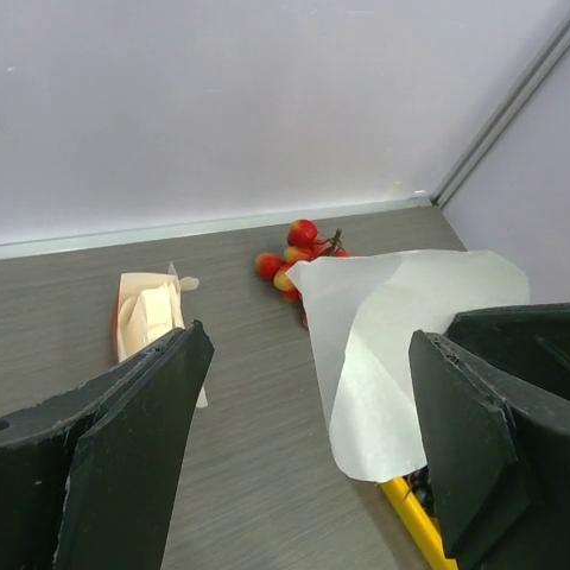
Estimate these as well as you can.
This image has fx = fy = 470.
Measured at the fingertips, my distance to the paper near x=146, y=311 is 0.356 m.
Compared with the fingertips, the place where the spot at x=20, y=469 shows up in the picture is lower.
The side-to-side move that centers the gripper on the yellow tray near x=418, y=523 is 0.111 m to the right.
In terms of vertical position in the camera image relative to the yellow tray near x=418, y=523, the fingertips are further up.
